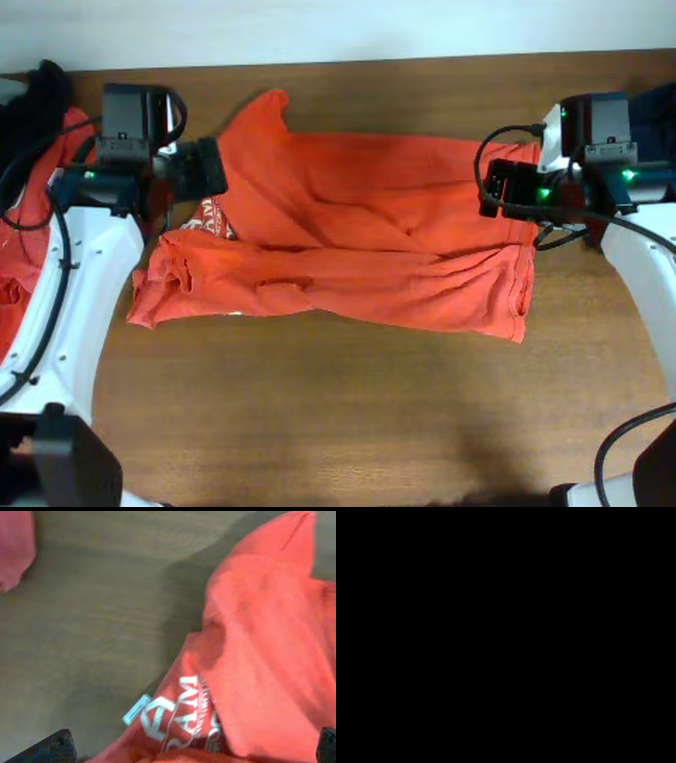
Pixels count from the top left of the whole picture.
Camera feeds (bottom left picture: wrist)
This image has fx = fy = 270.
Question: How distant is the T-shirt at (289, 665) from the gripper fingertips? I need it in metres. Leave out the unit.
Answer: 0.201

